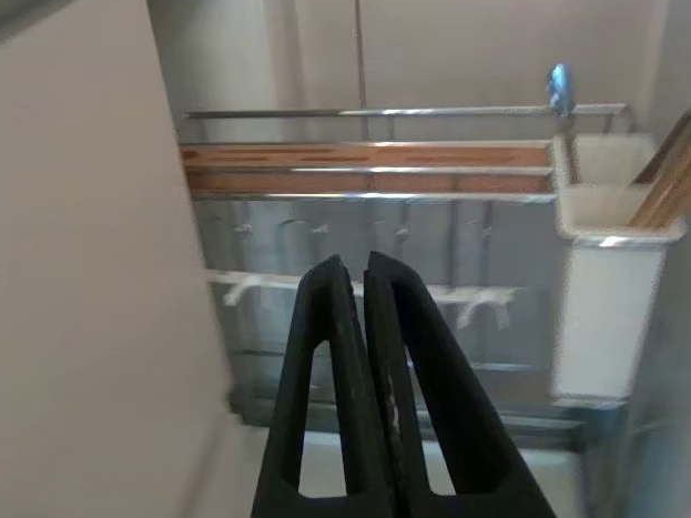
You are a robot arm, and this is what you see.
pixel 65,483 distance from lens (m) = 0.35
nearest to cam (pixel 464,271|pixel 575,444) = pixel 464,271
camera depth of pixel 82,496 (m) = 0.36
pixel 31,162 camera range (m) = 0.32
